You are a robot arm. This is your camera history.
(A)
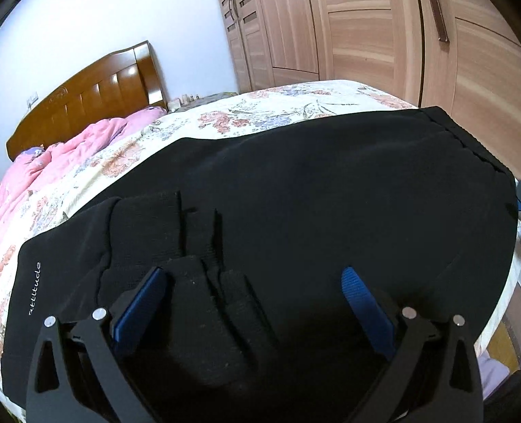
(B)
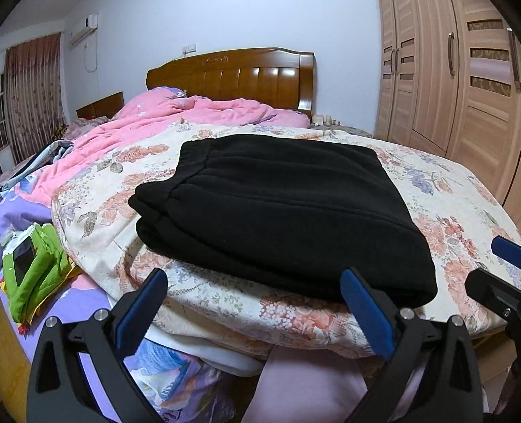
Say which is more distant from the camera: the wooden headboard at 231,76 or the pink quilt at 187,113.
Farther: the wooden headboard

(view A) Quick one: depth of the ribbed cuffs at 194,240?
13.2 cm.

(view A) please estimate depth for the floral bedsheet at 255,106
It's roughly 35.2 cm from the lens.

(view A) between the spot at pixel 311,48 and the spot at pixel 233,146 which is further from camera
The spot at pixel 311,48.

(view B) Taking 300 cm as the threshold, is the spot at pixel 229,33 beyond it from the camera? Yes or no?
No.

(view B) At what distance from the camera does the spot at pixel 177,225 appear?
Maybe 16.1 cm.

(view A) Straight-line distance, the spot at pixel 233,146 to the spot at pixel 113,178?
That's roughly 20.7 cm.

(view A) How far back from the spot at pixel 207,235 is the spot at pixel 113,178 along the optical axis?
Approximately 12.9 cm.

